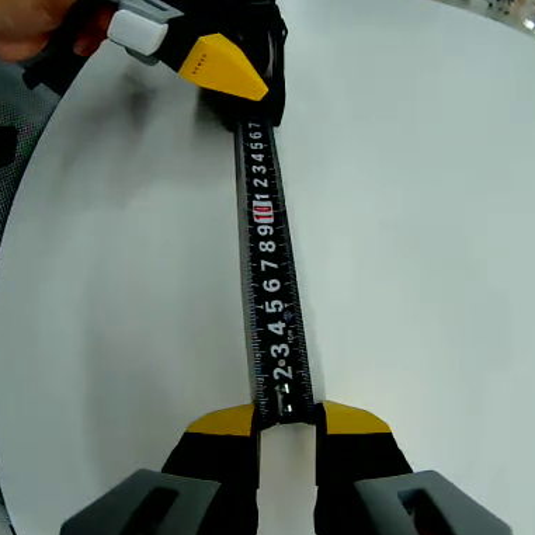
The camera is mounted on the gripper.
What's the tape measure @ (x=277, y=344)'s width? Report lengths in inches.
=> 0.8 inches
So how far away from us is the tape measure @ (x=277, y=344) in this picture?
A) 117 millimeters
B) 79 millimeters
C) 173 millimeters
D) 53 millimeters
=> A
